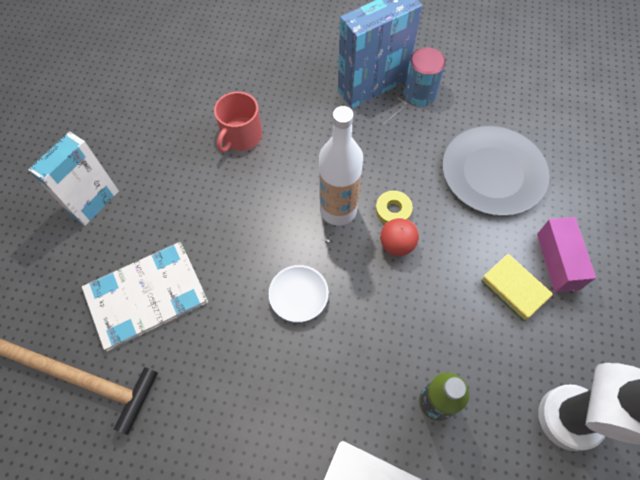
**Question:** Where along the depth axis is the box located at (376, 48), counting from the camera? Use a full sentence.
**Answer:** The picture puts the box located at (376, 48) at a depth of 1057 mm.

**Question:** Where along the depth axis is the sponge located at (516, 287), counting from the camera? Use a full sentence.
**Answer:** The picture puts the sponge located at (516, 287) at a depth of 972 mm.

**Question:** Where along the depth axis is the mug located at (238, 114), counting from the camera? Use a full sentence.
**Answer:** The picture puts the mug located at (238, 114) at a depth of 1161 mm.

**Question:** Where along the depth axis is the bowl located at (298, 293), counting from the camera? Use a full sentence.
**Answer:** The picture puts the bowl located at (298, 293) at a depth of 993 mm.

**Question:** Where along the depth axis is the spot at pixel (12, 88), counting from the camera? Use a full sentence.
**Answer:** The picture puts the spot at pixel (12, 88) at a depth of 1218 mm.

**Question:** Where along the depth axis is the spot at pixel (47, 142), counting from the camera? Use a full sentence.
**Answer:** The picture puts the spot at pixel (47, 142) at a depth of 1152 mm.

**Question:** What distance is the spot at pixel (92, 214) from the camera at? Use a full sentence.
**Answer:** The camera sees the spot at pixel (92, 214) at a depth of 1063 mm.

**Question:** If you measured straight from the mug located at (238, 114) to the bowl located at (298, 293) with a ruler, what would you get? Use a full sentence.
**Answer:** Between the mug located at (238, 114) and the bowl located at (298, 293), the distance is 437 mm.

